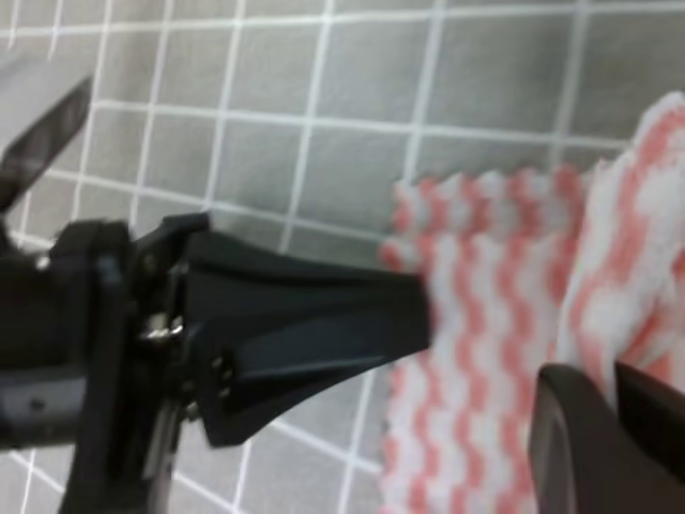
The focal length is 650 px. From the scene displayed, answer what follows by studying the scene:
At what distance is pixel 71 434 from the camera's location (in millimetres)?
173

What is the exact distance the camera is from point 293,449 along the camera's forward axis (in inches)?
9.44

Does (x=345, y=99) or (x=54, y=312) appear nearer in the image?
(x=54, y=312)

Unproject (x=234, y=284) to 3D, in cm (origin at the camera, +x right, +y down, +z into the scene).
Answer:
(-2.6, 0.2, 17.5)

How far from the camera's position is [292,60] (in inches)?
9.90

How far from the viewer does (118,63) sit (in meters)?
0.317

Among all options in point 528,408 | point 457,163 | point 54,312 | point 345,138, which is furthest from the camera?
point 345,138

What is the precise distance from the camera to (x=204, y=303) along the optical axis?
0.170 metres

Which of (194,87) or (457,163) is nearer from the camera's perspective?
(457,163)

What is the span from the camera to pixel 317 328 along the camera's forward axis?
6.92 inches

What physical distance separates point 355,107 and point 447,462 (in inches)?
4.90

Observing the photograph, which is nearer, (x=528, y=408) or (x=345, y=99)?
(x=528, y=408)

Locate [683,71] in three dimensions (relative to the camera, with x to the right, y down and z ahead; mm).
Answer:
(92, -54, 172)

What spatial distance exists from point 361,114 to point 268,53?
5.5cm

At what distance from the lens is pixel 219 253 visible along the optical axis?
0.183 m

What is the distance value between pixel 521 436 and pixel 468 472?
0.022m

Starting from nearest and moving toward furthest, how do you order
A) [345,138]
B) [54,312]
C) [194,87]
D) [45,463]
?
[54,312] → [345,138] → [194,87] → [45,463]

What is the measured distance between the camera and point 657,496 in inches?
2.95

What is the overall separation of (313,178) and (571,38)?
9.8 cm

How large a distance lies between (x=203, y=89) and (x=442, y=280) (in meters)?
0.142

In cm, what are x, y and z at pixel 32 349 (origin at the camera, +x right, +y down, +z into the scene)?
(-7.4, 1.8, 16.3)

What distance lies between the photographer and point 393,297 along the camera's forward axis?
181 millimetres

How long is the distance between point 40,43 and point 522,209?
29.2 cm
